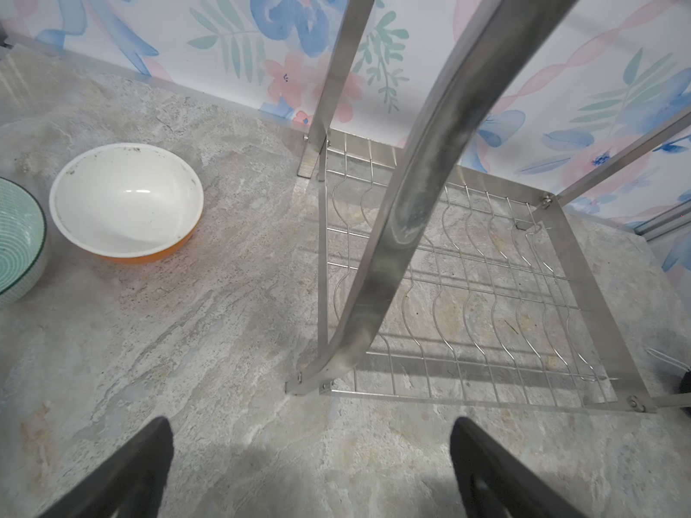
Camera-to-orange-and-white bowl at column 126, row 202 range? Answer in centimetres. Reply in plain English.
The camera sees the orange-and-white bowl at column 126, row 202 at a depth of 26.9cm.
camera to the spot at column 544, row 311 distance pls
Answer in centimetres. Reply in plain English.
Seen from the camera, the spot at column 544, row 311 lies at a depth of 45.3cm.
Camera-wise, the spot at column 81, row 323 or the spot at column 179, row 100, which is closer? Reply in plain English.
Measured from the camera, the closer of the spot at column 81, row 323 and the spot at column 179, row 100 is the spot at column 81, row 323.
